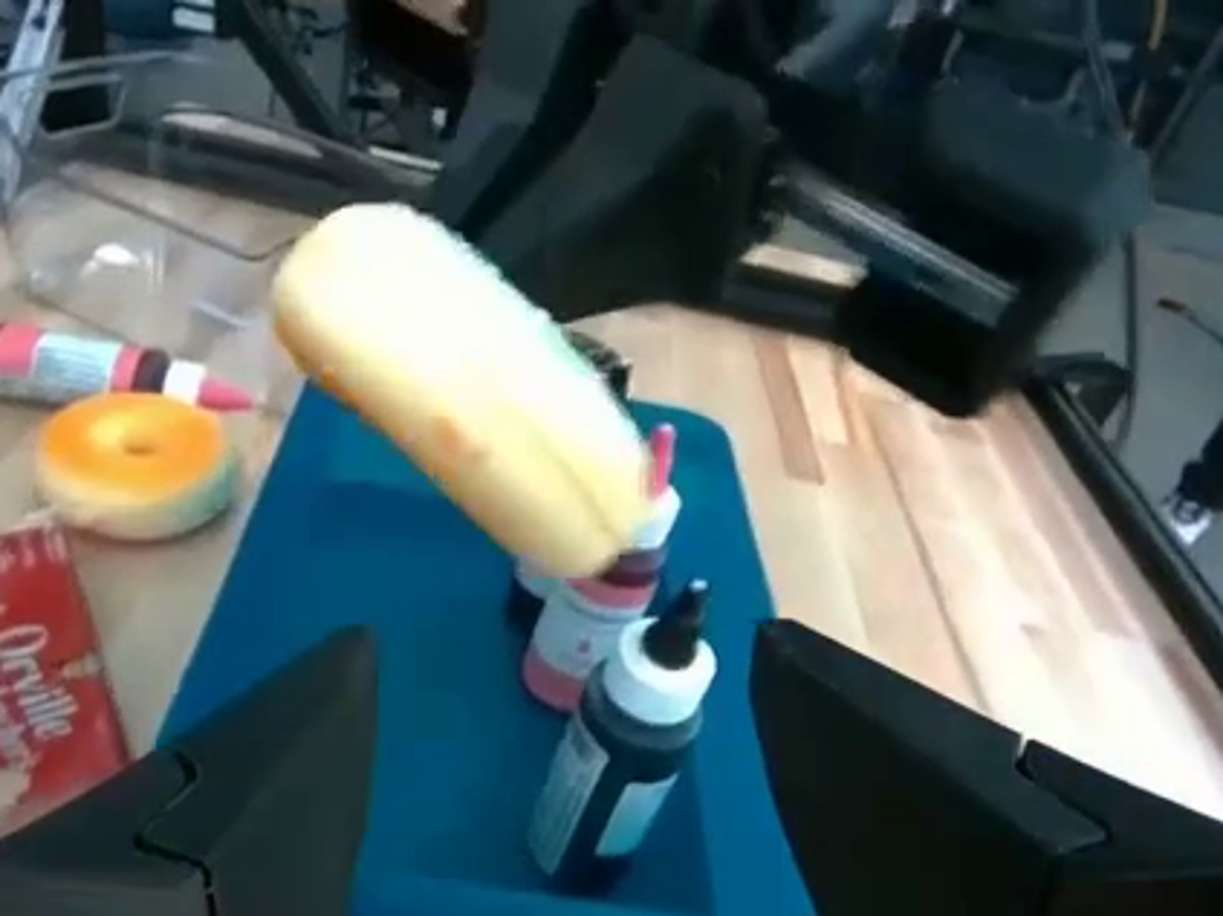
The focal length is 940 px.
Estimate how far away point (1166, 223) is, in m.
4.499
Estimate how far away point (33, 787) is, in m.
0.271
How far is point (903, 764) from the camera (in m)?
0.076
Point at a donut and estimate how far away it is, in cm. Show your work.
Pixel: (134, 449)
Edge pixels: (36, 466), (238, 466)
Size in the image = 238 − 36 = 202 px
True size ≈ 7.9 cm
Distance = focal length × true size / size in the image = 940 × 7.9 / 202 = 36.8 cm
